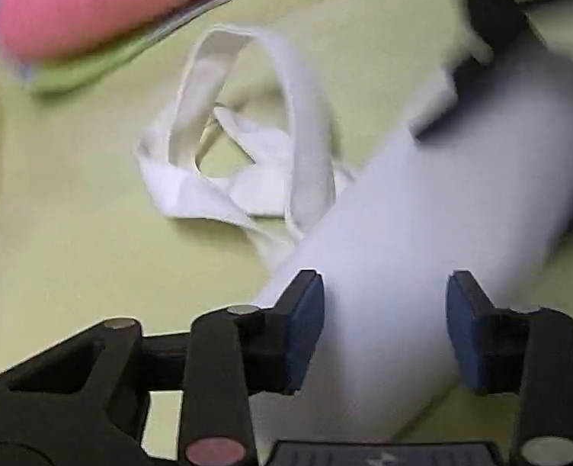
lens-to-surface at (451, 124) distance = 16.5 cm.
measured depth of the surface at (69, 163) = 45.6 cm.
distance from camera to the surface at (347, 367) = 15.0 cm.
lens-to-surface at (36, 181) distance = 48.4 cm.
distance from camera to the surface at (413, 330) = 15.0 cm.
range to the surface at (121, 395) = 8.0 cm.
